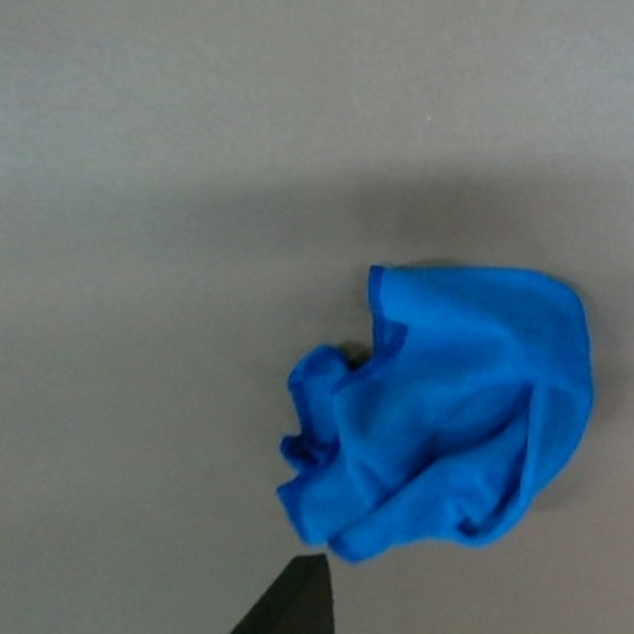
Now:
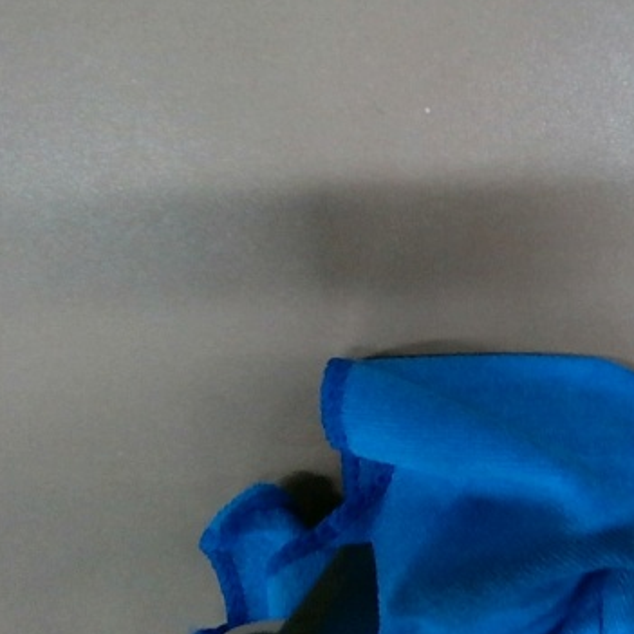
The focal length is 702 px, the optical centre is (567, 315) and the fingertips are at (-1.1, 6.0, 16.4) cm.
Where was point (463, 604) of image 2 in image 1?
[449, 405]
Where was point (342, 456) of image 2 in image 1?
[374, 324]
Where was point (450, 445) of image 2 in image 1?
[442, 313]
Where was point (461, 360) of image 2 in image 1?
[448, 270]
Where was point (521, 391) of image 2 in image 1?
[483, 287]
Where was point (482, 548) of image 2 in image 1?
[459, 375]
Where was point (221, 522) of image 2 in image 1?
[303, 366]
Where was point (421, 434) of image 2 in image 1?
[425, 306]
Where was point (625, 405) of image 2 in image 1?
[546, 297]
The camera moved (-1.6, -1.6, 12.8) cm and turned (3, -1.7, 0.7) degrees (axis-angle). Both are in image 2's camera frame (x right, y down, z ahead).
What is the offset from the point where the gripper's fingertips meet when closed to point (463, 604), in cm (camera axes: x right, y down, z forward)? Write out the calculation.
Same point in image 1: (449, 405)
Lens distortion: small
With the camera's turn undone = (449, 405) rotated by (-3, 1.7, -0.7) degrees = (471, 443)
Parallax in y = 443 - 604 = -161 px
Pixels from centre = 443 - 315 = 128 px
Depth = (focal length · move down - pixels from centre · move ahead) / parallax = (702 · (-1.6) - 128 · 12.8) / (-161) = (-1123.2 - 1638.4) / (-161) = -2761.6 / (-161) = 17.2 cm
Right of the camera = (x - centre x) · depth / focal length = (463 - 567) · 17.2 / 702 = -2.5 cm
Down from the camera = (y - centre y) · depth / focal length = (604 - 315) · 17.2 / 702 = 7.1 cm
From the fingertips = (right, down, depth) - fingertips = (-2.5, 7.1, 17.2) - (-1.1, 6.0, 16.4) = (-1.4, 1.1, 0.8) cm
Between the fingers? maybe
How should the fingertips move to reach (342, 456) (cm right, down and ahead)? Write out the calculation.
Same point in image 1: (374, 324)
Lens distortion: small
With the camera's turn undone = (374, 324) rotated by (-3, 1.7, -0.7) degrees = (396, 363)
Parallax in y = 363 - 456 = -93 px
Pixels from centre = 363 - 315 = 48 px
Depth = (focal length · move down - pixels from centre · move ahead) / parallax = (702 · (-1.6) - 48 · 12.8) / (-93) = (-1123.2 - 614.4) / (-93) = -1737.6 / (-93) = 18.7 cm
Right of the camera = (x - centre x) · depth / focal length = (342 - 567) · 18.7 / 702 = -6.0 cm
Down from the camera = (y - centre y) · depth / focal length = (456 - 315) · 18.7 / 702 = 3.8 cm
From the fingertips = (right, down, depth) - fingertips = (-6.0, 3.8, 18.7) - (-1.1, 6.0, 16.4) = (-4.9, -2.2, 2.3) cm
Between the fingers? no
